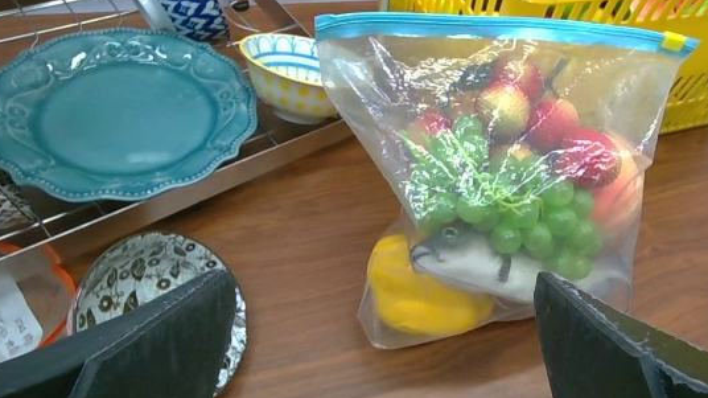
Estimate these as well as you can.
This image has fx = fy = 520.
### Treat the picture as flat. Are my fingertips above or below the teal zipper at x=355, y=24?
below

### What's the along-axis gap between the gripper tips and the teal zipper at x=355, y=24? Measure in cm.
17.9 cm

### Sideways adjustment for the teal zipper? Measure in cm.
left 2.2 cm

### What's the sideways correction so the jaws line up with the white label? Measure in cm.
left 27.3 cm

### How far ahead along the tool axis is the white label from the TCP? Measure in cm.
8.9 cm

